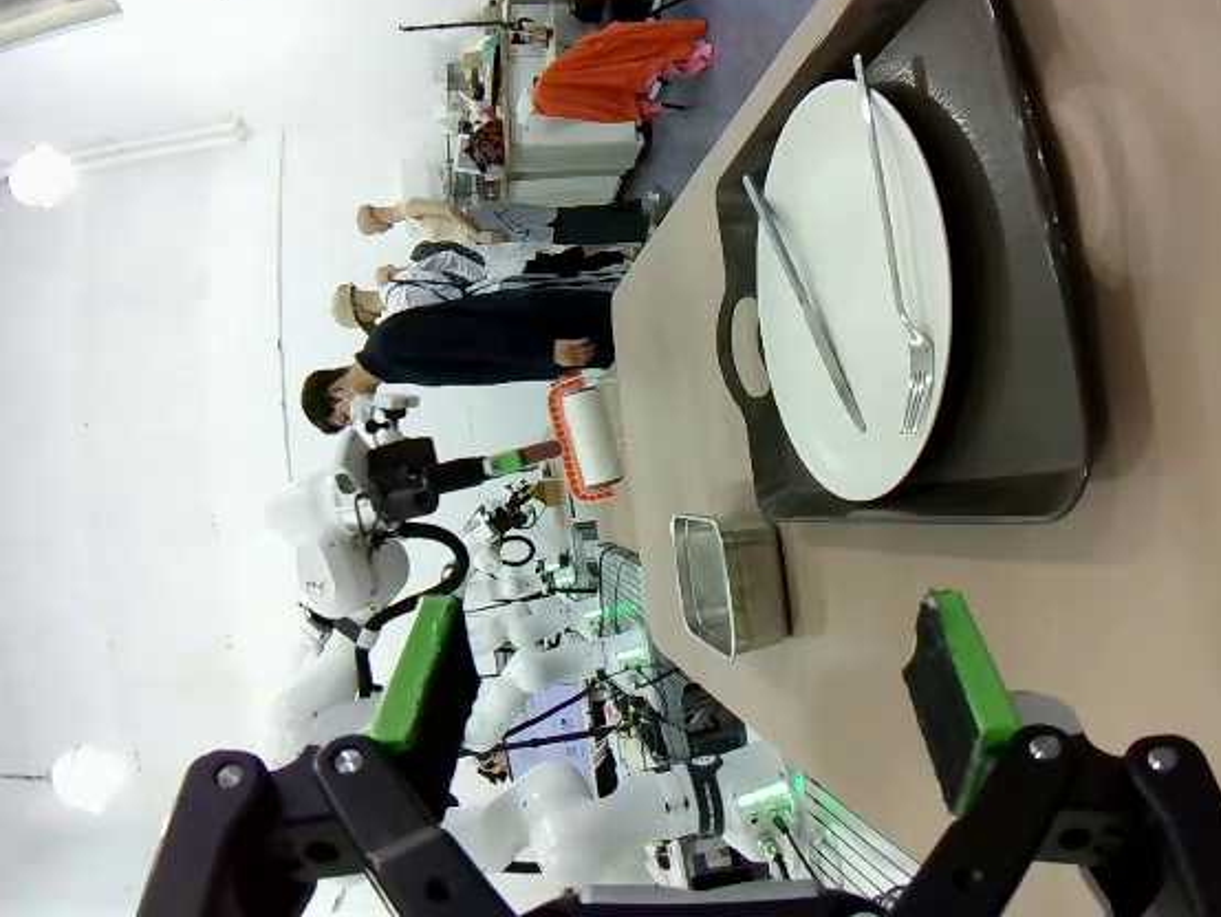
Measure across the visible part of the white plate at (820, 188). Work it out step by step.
Actual span ≈ 25.2 cm
Edge pixels: (855, 84), (855, 499)
Span in pixels = 499 - 84 = 415 px
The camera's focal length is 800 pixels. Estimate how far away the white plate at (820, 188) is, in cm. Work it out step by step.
Depth = focal length · actual span / span in pixels = 800 · 25.2 / 415 = 48.6 cm
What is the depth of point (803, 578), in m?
0.65
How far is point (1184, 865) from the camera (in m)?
0.07
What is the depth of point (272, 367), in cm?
407.6
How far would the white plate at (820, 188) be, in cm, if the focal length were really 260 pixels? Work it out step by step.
Depth = focal length · actual span / span in pixels = 260 · 25.2 / 415 = 15.8 cm
